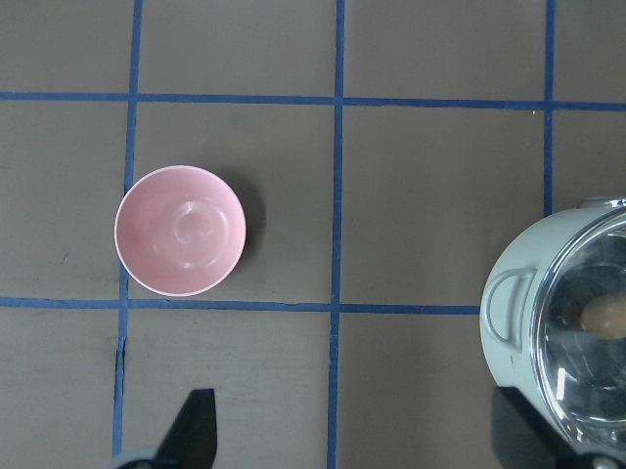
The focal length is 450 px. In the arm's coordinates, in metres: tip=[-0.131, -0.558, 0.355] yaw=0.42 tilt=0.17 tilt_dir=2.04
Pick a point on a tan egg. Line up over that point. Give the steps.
Tan egg: at (603, 317)
Where the gripper would land: (330, 307)
Error right in the picture ≈ 0.262 m
Error up in the picture ≈ -0.004 m
Picture right, in the arm's axes = (cos(yaw), sin(yaw)) = (cos(0.42), sin(0.42)) = (0.913, 0.408)
Picture up, in the arm's axes = (-sin(yaw), cos(yaw)) = (-0.408, 0.913)
Move = error right · picture right + error up · picture up = 0.262 · (0.913, 0.408) + (-0.004) · (-0.408, 0.913) = (0.241, 0.103) m
New position = tip + move = (-0.131, -0.558) + (0.241, 0.103) = (0.110, -0.455) m
Distance to move = √(0.241² + 0.103²) = 0.262 m
Lined up before moving (within 0.02 m)? 0.262 ≥ 0.02, so no
